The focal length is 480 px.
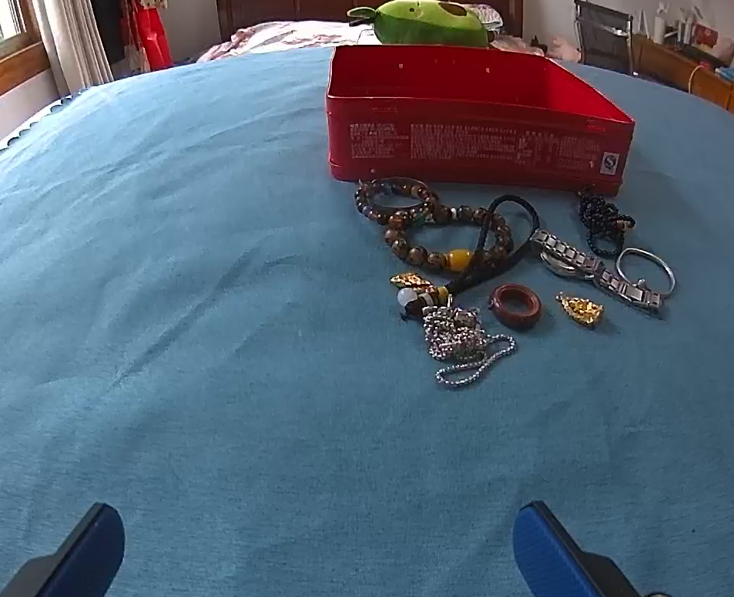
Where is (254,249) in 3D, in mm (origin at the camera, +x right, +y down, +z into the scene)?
(-70, -32, 293)

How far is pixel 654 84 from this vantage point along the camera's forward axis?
78.2 cm

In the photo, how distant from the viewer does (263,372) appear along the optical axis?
220 mm

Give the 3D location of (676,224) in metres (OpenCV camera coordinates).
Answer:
(0.264, -0.074, 0.340)

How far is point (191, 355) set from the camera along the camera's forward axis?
0.23m

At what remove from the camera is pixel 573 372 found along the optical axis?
0.22 m

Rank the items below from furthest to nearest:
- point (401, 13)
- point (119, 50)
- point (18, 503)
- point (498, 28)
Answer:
point (498, 28) → point (119, 50) → point (401, 13) → point (18, 503)

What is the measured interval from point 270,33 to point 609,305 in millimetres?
2545

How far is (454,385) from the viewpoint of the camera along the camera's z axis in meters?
0.21

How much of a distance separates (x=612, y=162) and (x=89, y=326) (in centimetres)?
40.0

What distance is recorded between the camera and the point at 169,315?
251 millimetres

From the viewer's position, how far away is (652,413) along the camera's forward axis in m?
0.20

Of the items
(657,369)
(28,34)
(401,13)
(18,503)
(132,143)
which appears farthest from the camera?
(28,34)

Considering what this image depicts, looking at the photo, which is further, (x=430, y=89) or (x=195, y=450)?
(x=430, y=89)

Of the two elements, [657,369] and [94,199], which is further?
[94,199]

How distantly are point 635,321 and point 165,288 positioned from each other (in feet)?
0.93

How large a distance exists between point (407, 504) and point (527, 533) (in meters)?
0.08

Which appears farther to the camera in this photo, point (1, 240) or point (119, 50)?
point (119, 50)

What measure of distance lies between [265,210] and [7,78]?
1813 millimetres

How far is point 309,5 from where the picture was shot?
2.44 metres

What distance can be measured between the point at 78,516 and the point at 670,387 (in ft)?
0.98

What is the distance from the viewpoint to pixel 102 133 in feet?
1.69

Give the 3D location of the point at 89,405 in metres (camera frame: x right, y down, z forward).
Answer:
(-0.139, 0.049, 0.204)
